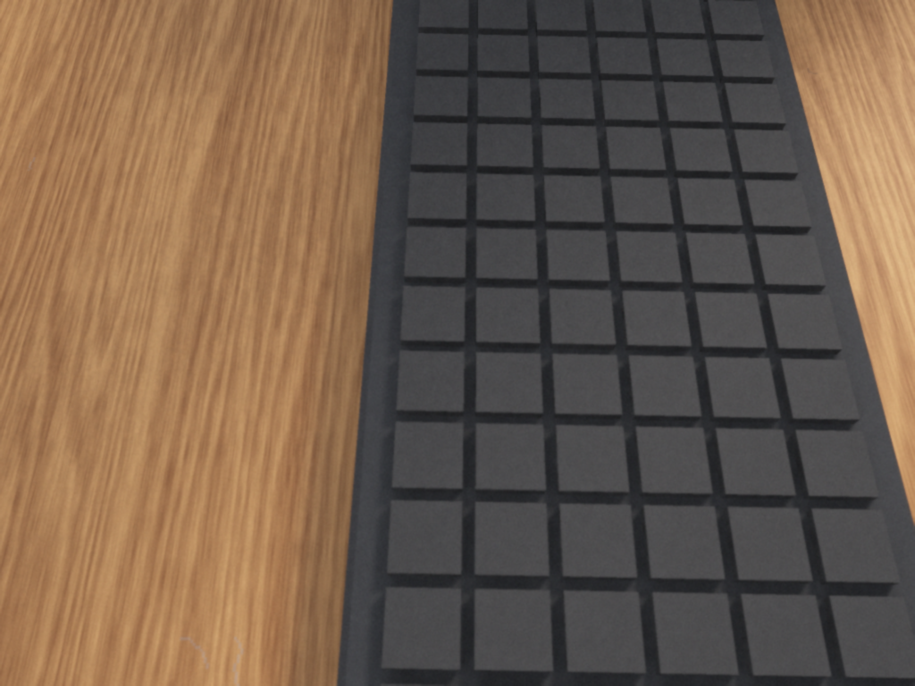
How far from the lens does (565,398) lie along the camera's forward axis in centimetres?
18.6

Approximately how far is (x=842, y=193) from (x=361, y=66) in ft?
0.527

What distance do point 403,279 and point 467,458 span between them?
0.173 feet

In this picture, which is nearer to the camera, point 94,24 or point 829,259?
point 829,259

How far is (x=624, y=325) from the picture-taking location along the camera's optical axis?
19.7 centimetres

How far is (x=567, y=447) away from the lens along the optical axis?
180mm

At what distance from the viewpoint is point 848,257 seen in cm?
22.7

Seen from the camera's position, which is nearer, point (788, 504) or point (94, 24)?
point (788, 504)

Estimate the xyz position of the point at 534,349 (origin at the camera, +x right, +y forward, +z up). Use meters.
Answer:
(0.020, 0.195, -0.002)

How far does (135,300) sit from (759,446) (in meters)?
0.169

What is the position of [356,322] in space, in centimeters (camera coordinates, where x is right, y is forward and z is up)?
(-2.8, 21.4, 0.6)

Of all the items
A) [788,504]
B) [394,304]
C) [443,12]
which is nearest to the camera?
[788,504]

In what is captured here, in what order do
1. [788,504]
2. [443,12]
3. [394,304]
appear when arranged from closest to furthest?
1. [788,504]
2. [394,304]
3. [443,12]

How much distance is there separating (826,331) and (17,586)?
0.206 m

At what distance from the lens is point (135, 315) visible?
214 mm

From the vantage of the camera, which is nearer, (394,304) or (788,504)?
(788,504)

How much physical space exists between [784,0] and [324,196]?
0.604 feet

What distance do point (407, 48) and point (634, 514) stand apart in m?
0.161

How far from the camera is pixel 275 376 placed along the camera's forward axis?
0.206 m

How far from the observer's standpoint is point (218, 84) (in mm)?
256

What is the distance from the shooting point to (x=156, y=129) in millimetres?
247

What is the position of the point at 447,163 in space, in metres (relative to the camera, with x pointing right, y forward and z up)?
(-0.003, 0.220, 0.051)

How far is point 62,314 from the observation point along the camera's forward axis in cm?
21.4
